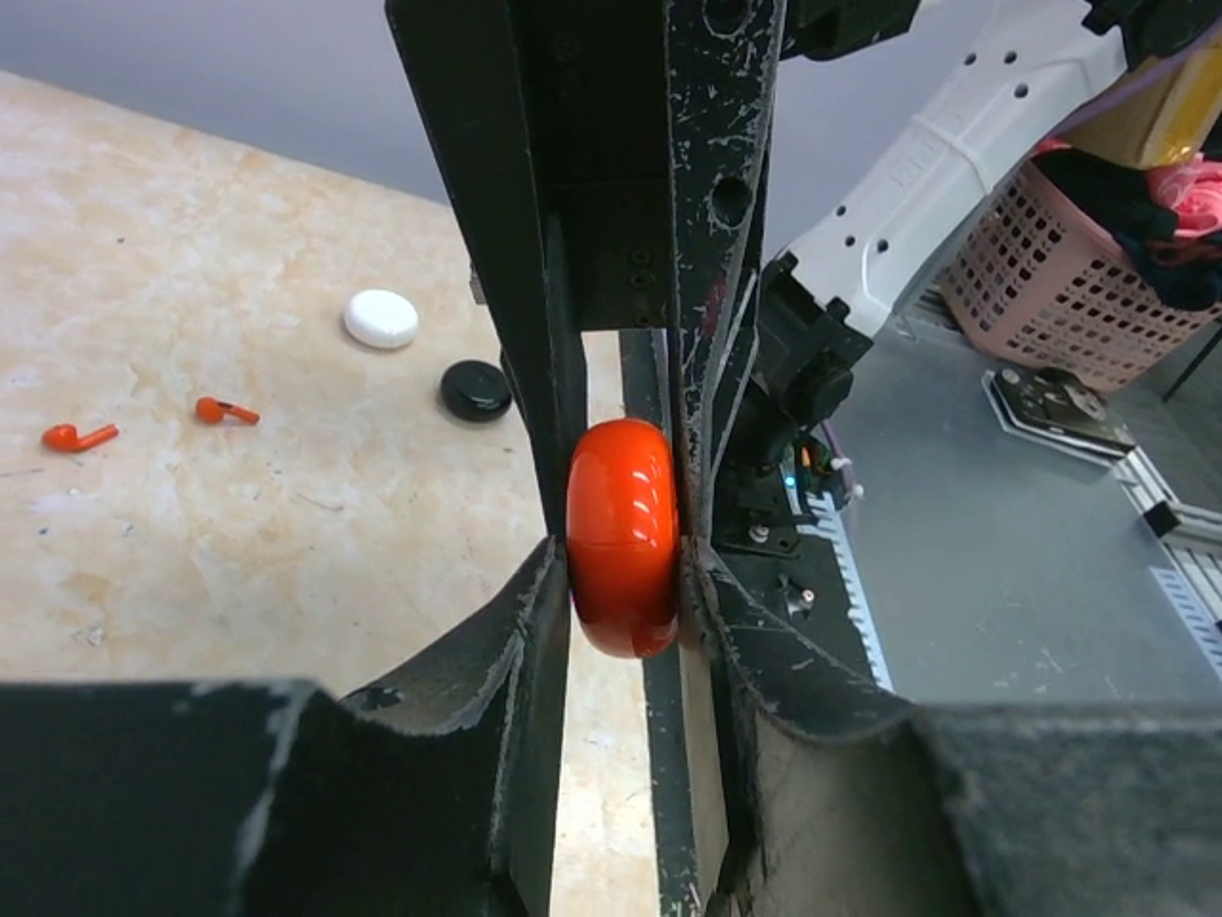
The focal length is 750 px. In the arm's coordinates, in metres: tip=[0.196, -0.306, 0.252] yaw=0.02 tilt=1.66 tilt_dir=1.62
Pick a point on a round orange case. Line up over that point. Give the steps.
Round orange case: at (623, 516)
Going straight down, the gripper lands at: (625, 555)
Gap right in the picture ≈ -0.005 m
Gap up in the picture ≈ -0.005 m (as if seen from straight overhead; perspective puts the point's pixel above the landing spot)
Picture right, in the arm's axes = (cos(yaw), sin(yaw)) = (cos(0.02), sin(0.02)) = (1.000, 0.020)
Picture up, in the arm's axes = (-sin(yaw), cos(yaw)) = (-0.020, 1.000)
Move = gap right × picture right + gap up × picture up = -0.005 × (1.000, 0.020) + (-0.005) × (-0.020, 1.000) = (-0.005, -0.005) m
Goal = tip + move = (0.196, -0.306) + (-0.005, -0.005) = (0.191, -0.311) m
Distance to move = √((-0.005)² + (-0.005)²) = 0.007 m
Already lined up (within 0.02 m)? 0.007 < 0.02, so yes
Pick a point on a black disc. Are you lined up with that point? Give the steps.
Black disc: at (476, 390)
Going straight down, the gripper lands at: (625, 555)
Gap right in the picture ≈ -0.041 m
Gap up in the picture ≈ 0.289 m
Picture right, in the arm's axes = (cos(yaw), sin(yaw)) = (cos(0.02), sin(0.02)) = (1.000, 0.020)
Picture up, in the arm's axes = (-sin(yaw), cos(yaw)) = (-0.020, 1.000)
Move = gap right × picture right + gap up × picture up = -0.041 × (1.000, 0.020) + 0.289 × (-0.020, 1.000) = (-0.047, 0.288) m
Goal = tip + move = (0.196, -0.306) + (-0.047, 0.288) = (0.149, -0.018) m
Distance to move = √((-0.047)² + 0.288²) = 0.292 m
Lined up (within 0.02 m)? 0.292 ≥ 0.02, so no
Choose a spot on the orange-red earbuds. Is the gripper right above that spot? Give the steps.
Orange-red earbuds: at (226, 409)
Going straight down, the gripper lands at: (625, 555)
Gap right in the picture ≈ -0.175 m
Gap up in the picture ≈ 0.226 m
Picture right, in the arm's axes = (cos(yaw), sin(yaw)) = (cos(0.02), sin(0.02)) = (1.000, 0.020)
Picture up, in the arm's axes = (-sin(yaw), cos(yaw)) = (-0.020, 1.000)
Move = gap right × picture right + gap up × picture up = -0.175 × (1.000, 0.020) + 0.226 × (-0.020, 1.000) = (-0.180, 0.223) m
Goal = tip + move = (0.196, -0.306) + (-0.180, 0.223) = (0.016, -0.083) m
Distance to move = √((-0.180)² + 0.223²) = 0.287 m
Lined up (within 0.02 m)? 0.287 ≥ 0.02, so no
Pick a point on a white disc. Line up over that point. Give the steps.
White disc: at (380, 318)
Going straight down, the gripper lands at: (625, 555)
Gap right in the picture ≈ -0.114 m
Gap up in the picture ≈ 0.333 m
Picture right, in the arm's axes = (cos(yaw), sin(yaw)) = (cos(0.02), sin(0.02)) = (1.000, 0.020)
Picture up, in the arm's axes = (-sin(yaw), cos(yaw)) = (-0.020, 1.000)
Move = gap right × picture right + gap up × picture up = -0.114 × (1.000, 0.020) + 0.333 × (-0.020, 1.000) = (-0.121, 0.331) m
Goal = tip + move = (0.196, -0.306) + (-0.121, 0.331) = (0.075, 0.025) m
Distance to move = √((-0.121)² + 0.331²) = 0.352 m
Already lined up (within 0.02 m)? 0.352 ≥ 0.02, so no
